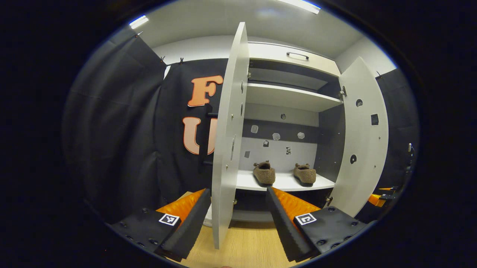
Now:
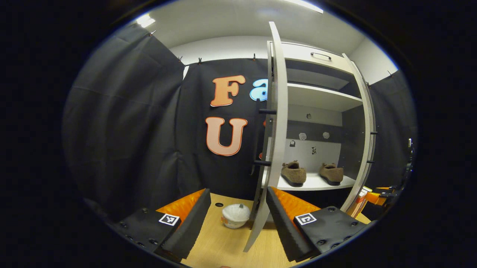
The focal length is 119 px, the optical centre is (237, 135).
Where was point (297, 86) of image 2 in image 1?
[268, 87]
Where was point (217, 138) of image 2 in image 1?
[194, 137]
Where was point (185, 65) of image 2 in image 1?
[167, 65]
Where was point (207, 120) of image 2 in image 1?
[184, 119]
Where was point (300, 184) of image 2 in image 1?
[269, 185]
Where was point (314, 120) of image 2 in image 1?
[289, 120]
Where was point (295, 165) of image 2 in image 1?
[266, 165]
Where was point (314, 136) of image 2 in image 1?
[289, 136]
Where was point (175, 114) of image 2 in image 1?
[154, 114]
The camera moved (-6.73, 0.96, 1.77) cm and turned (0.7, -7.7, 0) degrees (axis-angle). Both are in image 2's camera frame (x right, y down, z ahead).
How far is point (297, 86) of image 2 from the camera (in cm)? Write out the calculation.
In image 1: (268, 87)
Lens distortion: too large to triangulate
Depth ~ 43.6 cm
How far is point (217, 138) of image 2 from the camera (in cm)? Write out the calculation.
In image 1: (194, 137)
Lens distortion: small
Corrected for the turn = (194, 137) rotated by (-0.7, 7.7, 0) degrees = (211, 138)
Shift in x = 211 - 217 = -6 px, too small to triangulate
Depth ~ 94.5 cm
